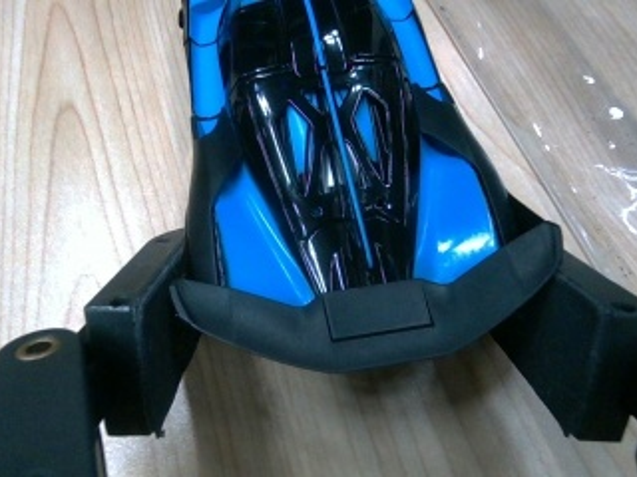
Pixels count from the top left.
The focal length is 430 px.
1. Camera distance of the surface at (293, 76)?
That's 3.2 inches.
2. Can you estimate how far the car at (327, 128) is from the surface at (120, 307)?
My estimate is 1.8 inches.
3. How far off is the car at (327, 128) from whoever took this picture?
About 3.1 inches.
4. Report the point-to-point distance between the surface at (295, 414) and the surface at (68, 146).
4.0 inches or so.
